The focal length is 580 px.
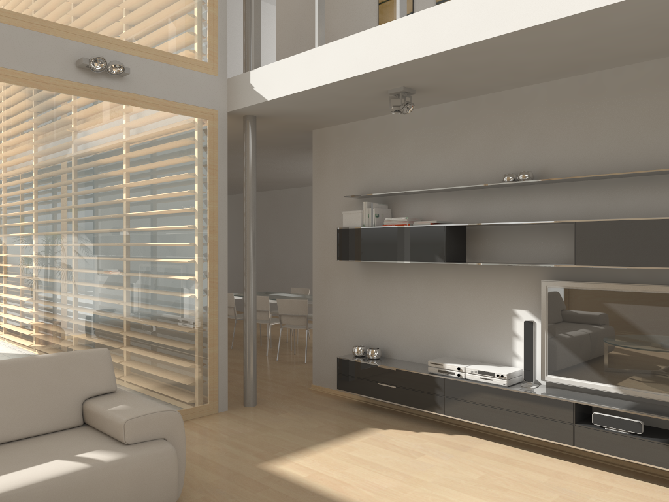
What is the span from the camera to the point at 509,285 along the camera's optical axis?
449cm

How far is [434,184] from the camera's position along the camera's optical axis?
498 centimetres

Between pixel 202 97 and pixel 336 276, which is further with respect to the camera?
pixel 336 276

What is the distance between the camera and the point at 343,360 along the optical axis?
5.34 metres

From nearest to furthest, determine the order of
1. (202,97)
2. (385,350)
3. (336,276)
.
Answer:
(202,97) → (385,350) → (336,276)

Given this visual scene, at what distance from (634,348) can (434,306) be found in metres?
1.64

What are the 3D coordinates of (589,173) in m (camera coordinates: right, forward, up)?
(1.79, 4.06, 0.54)

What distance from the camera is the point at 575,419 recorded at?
3854mm

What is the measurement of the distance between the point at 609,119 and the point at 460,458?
2.56 meters

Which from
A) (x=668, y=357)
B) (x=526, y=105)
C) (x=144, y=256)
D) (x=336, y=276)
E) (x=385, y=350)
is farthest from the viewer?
(x=336, y=276)

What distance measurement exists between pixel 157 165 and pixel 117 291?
3.53 feet

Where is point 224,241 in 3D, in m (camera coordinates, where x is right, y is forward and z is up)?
(-0.99, 5.22, 0.09)

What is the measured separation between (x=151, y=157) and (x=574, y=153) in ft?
10.7

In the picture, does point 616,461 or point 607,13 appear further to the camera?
point 616,461

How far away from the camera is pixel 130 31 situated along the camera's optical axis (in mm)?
4579

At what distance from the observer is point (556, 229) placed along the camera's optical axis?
4.23m

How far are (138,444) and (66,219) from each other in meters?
1.93

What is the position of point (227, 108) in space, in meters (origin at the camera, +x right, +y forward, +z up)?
(-0.97, 5.23, 1.28)

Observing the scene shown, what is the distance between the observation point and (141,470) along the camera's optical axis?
299cm

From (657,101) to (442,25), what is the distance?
149 cm

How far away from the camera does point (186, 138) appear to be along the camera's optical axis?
4940mm

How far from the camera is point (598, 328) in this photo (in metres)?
3.94

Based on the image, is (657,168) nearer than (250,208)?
Yes
